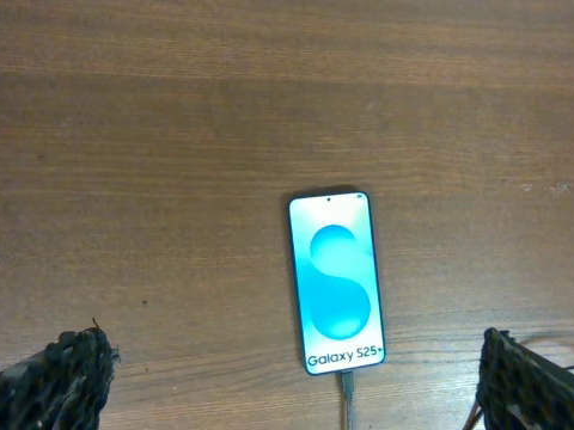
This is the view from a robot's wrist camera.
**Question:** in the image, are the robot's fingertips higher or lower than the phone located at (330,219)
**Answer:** lower

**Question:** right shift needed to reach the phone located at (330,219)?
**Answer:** yes

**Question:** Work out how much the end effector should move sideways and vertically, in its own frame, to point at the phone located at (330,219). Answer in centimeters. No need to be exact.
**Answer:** 2 right, 8 down

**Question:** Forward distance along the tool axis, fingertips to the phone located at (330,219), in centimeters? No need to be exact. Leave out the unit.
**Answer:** 24

